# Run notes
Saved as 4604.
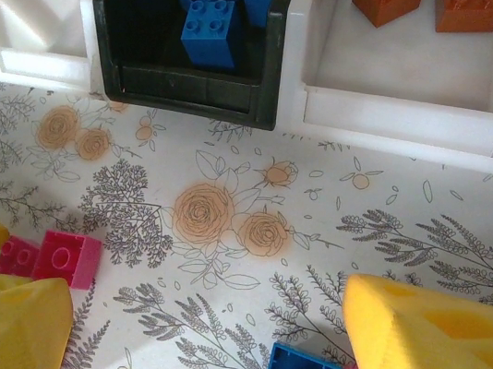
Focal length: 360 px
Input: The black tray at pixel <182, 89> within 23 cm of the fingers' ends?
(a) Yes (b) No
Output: (a) Yes
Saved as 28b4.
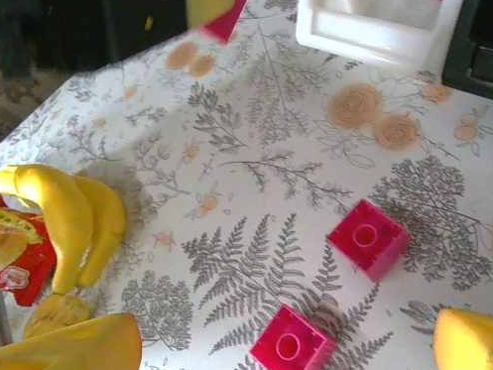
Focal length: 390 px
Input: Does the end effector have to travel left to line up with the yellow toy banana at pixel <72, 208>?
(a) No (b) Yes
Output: (b) Yes
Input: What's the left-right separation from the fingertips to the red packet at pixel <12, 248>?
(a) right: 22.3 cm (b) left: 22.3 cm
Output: (b) left: 22.3 cm
